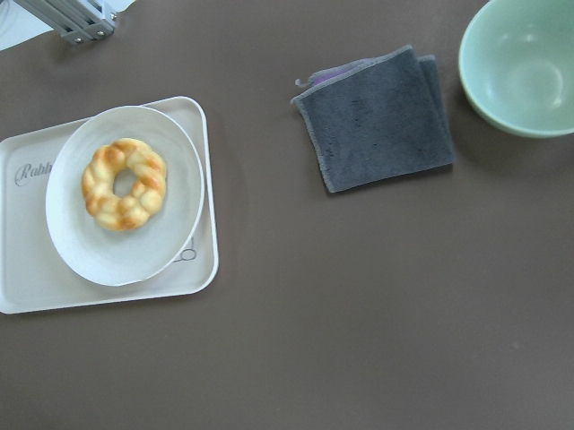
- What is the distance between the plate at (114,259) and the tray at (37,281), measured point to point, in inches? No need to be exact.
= 5
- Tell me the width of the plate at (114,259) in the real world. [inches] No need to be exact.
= 8
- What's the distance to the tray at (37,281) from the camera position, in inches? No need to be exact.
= 20
